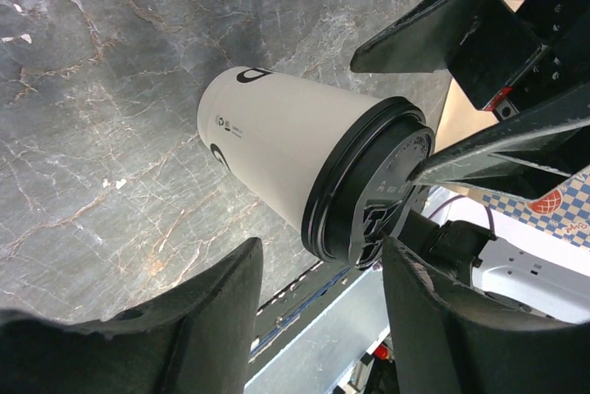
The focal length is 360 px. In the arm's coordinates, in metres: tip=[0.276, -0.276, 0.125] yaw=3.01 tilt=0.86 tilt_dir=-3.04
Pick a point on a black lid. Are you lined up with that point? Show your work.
Black lid: at (361, 190)
Going straight down, the gripper lands at: (303, 231)
Offset right in the picture ≈ 0.019 m
Offset up in the picture ≈ 0.019 m
Picture right, in the arm's axes = (cos(yaw), sin(yaw)) = (cos(3.01), sin(3.01)) = (-0.991, 0.131)
Picture up, in the arm's axes = (-sin(yaw), cos(yaw)) = (-0.131, -0.991)
Move = offset right × picture right + offset up × picture up = 0.019 × (-0.991, 0.131) + 0.019 × (-0.131, -0.991) = (-0.021, -0.016) m
New position = tip + move = (0.276, -0.276) + (-0.021, -0.016) = (0.255, -0.292) m
Length of the move = √((-0.021)² + (-0.016)²) = 0.026 m
Lined up (within 0.02 m)? 0.026 ≥ 0.02, so no
